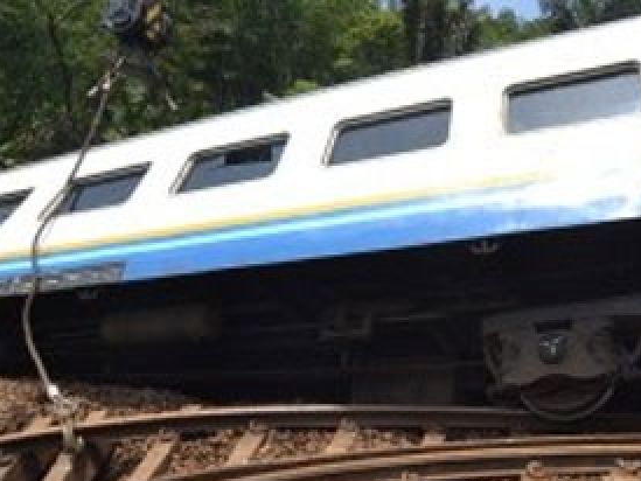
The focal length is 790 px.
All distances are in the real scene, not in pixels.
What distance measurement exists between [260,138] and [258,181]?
1.68 ft

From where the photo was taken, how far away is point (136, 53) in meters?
7.86

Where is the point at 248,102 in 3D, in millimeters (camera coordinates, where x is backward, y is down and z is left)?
(-31585, -5370, 2689)

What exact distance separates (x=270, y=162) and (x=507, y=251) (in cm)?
202

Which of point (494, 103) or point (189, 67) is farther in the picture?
point (189, 67)

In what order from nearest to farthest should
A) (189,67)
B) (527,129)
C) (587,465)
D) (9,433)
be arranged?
(587,465) → (527,129) → (9,433) → (189,67)

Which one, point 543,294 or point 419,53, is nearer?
point 543,294

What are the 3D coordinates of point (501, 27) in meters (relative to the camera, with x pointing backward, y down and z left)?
(-41.10, -11.28, -9.59)

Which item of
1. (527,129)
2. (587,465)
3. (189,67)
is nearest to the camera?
(587,465)

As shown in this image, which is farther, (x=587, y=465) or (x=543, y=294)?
(x=543, y=294)

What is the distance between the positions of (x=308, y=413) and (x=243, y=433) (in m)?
0.46

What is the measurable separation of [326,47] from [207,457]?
99.6 ft

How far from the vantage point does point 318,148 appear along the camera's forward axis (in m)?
5.87

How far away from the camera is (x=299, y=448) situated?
5.05m

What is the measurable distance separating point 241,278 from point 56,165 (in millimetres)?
2780

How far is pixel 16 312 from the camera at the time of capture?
770 cm

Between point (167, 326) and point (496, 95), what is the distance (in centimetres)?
306

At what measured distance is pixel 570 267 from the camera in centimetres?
496

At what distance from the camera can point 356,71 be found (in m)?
32.1

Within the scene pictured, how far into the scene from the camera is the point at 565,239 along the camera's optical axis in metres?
4.89

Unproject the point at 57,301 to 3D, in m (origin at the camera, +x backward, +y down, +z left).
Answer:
(-7.14, 0.52, 2.19)

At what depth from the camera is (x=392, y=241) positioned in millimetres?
4889

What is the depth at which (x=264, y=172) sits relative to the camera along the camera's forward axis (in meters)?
6.13
